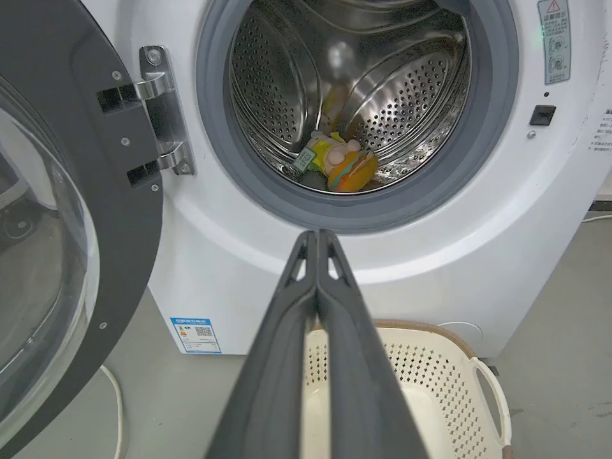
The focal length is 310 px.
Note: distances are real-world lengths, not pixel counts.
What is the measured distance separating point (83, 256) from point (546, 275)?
55.8 cm

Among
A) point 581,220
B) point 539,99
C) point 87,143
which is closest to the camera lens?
point 87,143

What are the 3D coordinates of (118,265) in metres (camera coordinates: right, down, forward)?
(-0.194, 0.037, 0.332)

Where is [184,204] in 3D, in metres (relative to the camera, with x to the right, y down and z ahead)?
(-0.158, -0.032, 0.414)

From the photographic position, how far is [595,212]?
0.947 metres

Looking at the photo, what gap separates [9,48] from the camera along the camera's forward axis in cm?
20.9

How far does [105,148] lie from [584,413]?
82.0 cm

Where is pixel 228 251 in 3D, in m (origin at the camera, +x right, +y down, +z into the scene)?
(-0.109, 0.031, 0.446)

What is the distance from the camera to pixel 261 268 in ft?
1.518

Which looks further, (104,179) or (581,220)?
(581,220)

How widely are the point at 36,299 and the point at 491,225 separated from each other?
1.671 feet

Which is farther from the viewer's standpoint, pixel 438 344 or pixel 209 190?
pixel 438 344

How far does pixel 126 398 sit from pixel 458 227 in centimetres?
64.3

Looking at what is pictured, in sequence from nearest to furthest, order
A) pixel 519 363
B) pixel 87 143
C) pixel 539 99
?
pixel 87 143 → pixel 539 99 → pixel 519 363

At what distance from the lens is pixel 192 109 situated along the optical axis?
35.0cm

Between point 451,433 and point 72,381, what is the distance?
0.526m

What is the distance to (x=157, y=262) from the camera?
0.468 m

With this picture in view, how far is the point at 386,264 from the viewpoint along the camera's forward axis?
0.463 meters

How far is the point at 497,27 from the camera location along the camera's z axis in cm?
27.3

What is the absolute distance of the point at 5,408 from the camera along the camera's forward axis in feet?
0.752

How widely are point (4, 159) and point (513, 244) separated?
52.7 centimetres

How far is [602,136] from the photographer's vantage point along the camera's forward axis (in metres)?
0.309

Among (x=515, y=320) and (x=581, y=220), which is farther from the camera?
(x=515, y=320)
